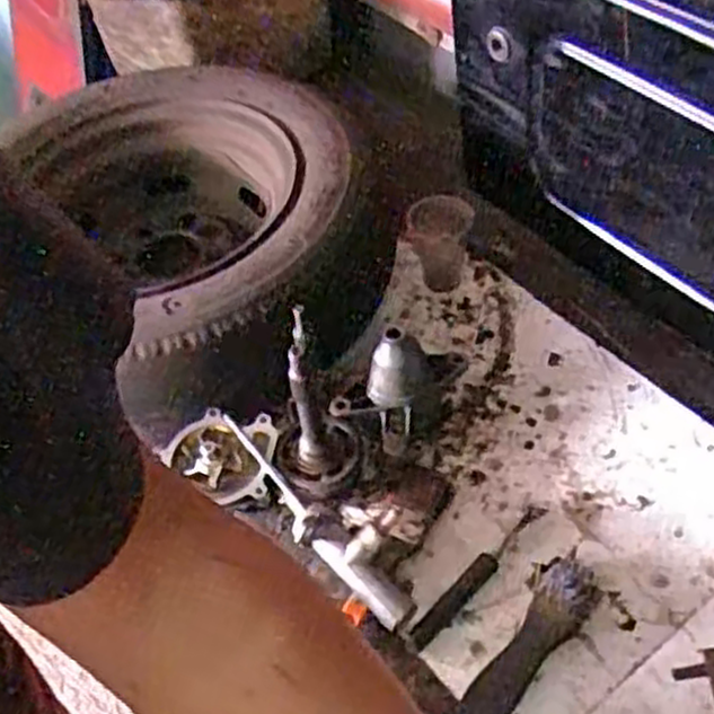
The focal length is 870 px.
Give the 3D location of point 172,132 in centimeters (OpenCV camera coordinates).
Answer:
(-22.4, -27.1, 106.7)

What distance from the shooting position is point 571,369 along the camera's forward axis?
87.4 cm

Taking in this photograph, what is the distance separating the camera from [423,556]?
2.492ft

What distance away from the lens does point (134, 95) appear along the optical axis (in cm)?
107.8

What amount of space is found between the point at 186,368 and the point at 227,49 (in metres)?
0.463

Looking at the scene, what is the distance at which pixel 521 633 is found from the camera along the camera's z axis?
70.9cm

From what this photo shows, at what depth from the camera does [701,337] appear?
0.869 m

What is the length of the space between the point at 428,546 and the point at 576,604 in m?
0.135

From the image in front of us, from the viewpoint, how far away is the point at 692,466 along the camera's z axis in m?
0.804

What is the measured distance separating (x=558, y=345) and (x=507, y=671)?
1.130ft

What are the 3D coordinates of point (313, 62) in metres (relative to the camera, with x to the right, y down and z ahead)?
(-0.054, -0.362, 1.086)

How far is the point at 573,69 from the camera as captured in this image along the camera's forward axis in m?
0.803

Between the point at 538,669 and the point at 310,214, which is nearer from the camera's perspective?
the point at 538,669

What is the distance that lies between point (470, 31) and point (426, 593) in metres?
0.551

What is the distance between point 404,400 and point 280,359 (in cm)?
11.9

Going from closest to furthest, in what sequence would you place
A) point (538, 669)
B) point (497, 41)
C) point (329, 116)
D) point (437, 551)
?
point (538, 669) < point (437, 551) < point (497, 41) < point (329, 116)

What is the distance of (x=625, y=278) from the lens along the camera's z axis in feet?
3.000

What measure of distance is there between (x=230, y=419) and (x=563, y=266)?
0.413 m

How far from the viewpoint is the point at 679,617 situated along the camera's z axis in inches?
28.18

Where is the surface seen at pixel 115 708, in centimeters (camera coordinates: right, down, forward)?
(-36.7, 53.5, 132.2)

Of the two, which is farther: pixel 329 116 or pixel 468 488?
pixel 329 116

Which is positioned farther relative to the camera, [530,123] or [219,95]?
[219,95]

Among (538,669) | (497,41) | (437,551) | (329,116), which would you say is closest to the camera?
(538,669)
